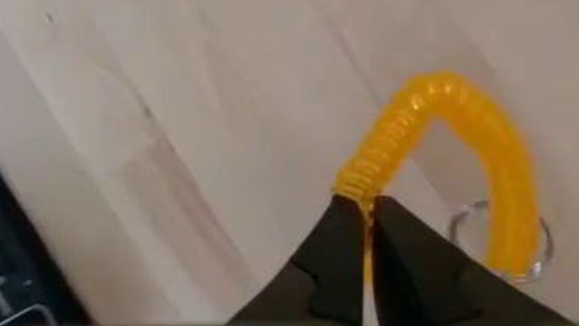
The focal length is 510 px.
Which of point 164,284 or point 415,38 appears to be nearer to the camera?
point 415,38

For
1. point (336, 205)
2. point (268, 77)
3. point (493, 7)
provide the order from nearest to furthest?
point (336, 205) < point (493, 7) < point (268, 77)

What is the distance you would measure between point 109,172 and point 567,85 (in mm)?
213

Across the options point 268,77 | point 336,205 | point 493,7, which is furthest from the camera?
point 268,77

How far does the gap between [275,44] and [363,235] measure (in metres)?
0.16

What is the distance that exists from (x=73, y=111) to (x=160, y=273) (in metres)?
0.09

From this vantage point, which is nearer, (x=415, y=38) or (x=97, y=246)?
(x=415, y=38)

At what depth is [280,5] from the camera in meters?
0.23

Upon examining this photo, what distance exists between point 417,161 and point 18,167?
0.20 meters

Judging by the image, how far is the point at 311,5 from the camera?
0.725 ft

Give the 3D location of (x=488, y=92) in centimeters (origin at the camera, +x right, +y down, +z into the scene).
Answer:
(8.3, -3.0, 20.7)

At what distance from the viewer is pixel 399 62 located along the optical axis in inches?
8.45

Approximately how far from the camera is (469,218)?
217 mm

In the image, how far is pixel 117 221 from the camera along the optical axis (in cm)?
26.3

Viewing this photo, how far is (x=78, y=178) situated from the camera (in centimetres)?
26.5

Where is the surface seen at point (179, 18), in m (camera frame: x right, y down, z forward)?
(-0.051, -0.068, 0.238)

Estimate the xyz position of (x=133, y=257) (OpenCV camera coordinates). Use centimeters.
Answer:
(-7.8, 4.7, 26.4)

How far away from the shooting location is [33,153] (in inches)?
10.59

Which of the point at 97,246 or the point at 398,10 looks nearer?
the point at 398,10

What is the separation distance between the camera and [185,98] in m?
0.24

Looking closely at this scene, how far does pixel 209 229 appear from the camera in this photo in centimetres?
25.1

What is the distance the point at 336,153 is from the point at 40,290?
0.16 m

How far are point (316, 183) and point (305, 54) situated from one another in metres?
0.06
